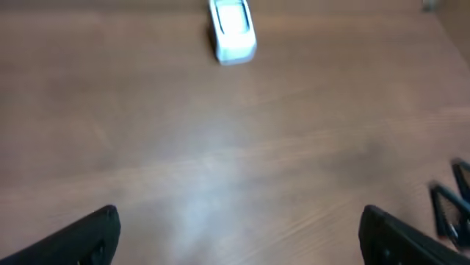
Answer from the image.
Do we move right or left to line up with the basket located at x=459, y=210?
right
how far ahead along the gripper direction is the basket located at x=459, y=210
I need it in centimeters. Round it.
approximately 18 centimeters
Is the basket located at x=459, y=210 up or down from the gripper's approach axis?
down
